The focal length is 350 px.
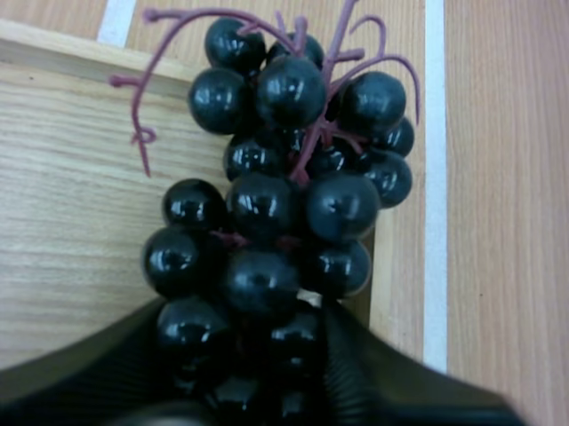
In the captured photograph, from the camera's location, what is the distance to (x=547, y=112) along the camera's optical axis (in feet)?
0.65

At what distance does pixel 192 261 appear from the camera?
99 millimetres

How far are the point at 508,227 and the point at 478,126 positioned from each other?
0.187 ft

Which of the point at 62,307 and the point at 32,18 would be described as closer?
the point at 62,307

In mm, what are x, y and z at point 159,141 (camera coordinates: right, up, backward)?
(-53, 31, -142)

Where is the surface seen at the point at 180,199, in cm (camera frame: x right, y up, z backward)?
(-3.4, 0.5, -10.9)

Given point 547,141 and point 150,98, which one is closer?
point 150,98

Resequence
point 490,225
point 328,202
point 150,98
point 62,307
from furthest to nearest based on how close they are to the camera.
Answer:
1. point 490,225
2. point 150,98
3. point 62,307
4. point 328,202

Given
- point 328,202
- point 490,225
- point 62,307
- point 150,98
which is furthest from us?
point 490,225

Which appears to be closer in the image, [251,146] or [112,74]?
[251,146]

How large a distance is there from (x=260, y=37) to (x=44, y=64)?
0.09 metres

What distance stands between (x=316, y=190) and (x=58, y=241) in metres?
0.10

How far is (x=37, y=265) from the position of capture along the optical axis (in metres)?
0.12

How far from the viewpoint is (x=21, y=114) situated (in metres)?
0.13

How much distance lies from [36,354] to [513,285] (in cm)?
20.7

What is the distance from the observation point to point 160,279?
0.10 m

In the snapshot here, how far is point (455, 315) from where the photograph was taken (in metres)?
0.16

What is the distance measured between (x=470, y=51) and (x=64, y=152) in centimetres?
21.5

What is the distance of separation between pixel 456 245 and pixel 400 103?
3.65 inches

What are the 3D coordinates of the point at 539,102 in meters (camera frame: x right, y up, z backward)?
(0.147, 0.067, -0.199)

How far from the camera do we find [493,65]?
19.8cm

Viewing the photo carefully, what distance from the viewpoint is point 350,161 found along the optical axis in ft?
0.39

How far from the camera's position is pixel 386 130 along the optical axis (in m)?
0.11
